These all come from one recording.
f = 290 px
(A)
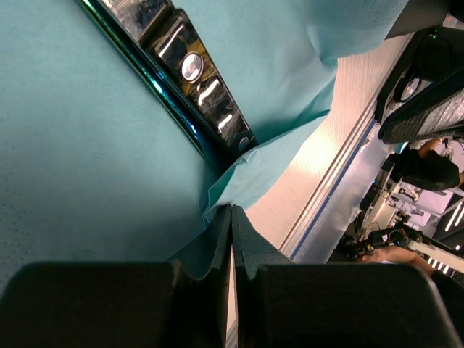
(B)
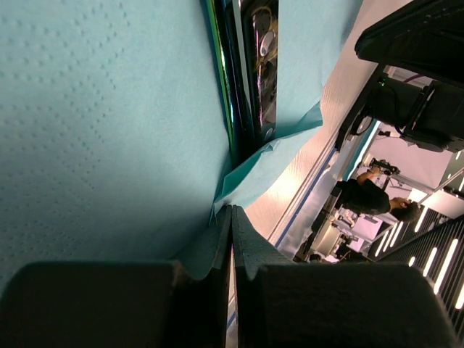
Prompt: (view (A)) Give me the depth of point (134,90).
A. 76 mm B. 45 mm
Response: A

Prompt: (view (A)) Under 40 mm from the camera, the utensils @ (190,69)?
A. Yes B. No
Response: B

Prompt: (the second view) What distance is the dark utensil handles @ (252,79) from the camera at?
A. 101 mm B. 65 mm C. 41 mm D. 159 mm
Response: A

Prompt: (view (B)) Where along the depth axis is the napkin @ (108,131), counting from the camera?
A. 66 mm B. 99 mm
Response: A

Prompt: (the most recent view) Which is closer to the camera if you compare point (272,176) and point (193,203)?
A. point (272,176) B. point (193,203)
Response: B

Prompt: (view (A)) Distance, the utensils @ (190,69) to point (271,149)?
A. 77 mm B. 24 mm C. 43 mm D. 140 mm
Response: A

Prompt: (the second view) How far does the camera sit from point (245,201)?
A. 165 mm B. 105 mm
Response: A

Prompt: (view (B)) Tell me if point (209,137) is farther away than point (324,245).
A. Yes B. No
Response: B

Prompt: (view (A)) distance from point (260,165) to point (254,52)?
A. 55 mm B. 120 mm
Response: A

